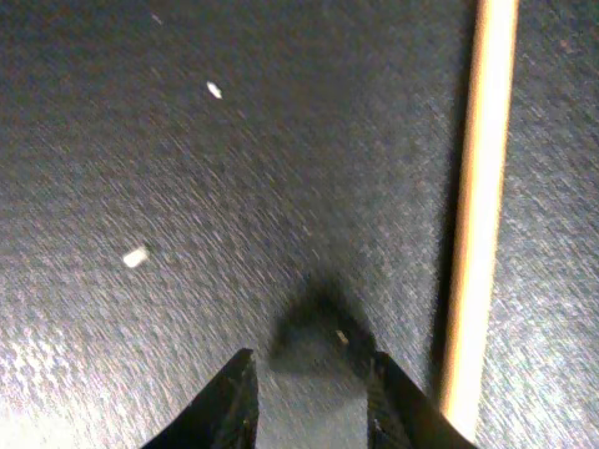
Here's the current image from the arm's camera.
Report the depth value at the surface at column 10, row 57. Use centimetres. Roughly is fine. Approximately 10 cm
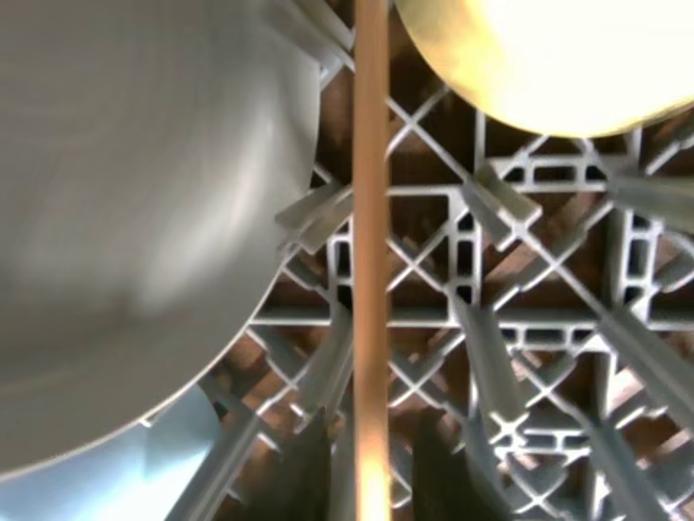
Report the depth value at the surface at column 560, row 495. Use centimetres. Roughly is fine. Approximately 21 cm
